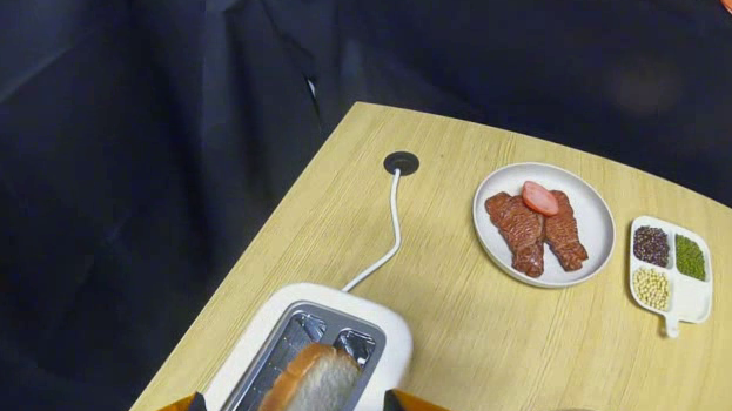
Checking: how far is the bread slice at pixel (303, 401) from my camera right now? Approximately 18.3 centimetres.
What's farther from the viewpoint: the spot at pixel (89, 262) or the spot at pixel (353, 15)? The spot at pixel (353, 15).
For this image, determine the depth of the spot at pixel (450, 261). Approximately 47.9 centimetres.
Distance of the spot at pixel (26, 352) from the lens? Approximately 47.6 centimetres.
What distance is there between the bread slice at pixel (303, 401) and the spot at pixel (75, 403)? Approximately 77.8 centimetres.
